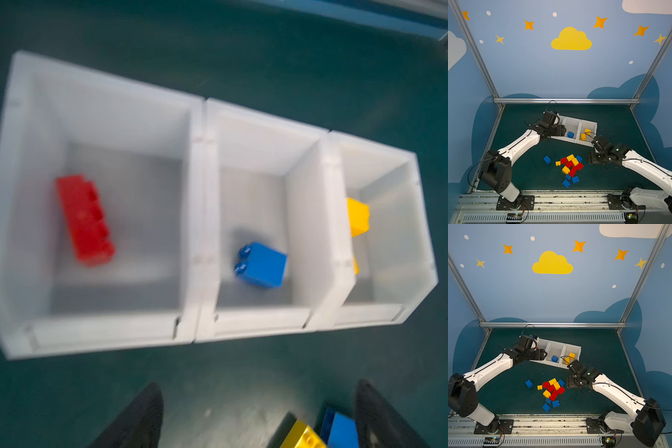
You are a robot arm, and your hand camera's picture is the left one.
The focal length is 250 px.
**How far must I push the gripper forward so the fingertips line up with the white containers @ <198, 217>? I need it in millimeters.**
102 mm

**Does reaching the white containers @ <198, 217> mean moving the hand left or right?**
left

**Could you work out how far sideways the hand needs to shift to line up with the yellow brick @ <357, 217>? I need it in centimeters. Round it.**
right by 11 cm

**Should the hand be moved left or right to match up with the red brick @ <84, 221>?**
left

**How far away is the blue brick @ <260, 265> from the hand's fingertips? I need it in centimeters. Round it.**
14 cm

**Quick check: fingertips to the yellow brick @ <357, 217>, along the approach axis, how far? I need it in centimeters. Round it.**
21 cm

